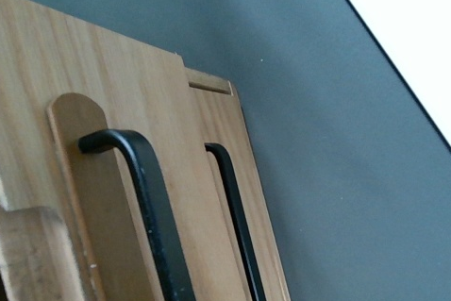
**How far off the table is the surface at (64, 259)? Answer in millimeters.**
285 millimetres

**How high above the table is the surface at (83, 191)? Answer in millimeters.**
268 millimetres

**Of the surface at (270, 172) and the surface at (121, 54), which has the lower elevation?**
the surface at (270, 172)

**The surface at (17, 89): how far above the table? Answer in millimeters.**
280 millimetres

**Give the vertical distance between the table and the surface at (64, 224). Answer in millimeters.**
280 millimetres

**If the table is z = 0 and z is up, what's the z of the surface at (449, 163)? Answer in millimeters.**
0 millimetres

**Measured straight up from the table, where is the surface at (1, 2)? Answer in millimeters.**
275 millimetres

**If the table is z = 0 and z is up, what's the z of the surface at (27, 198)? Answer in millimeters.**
293 millimetres

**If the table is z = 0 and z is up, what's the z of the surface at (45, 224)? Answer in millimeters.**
286 millimetres

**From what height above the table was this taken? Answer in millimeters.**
390 millimetres

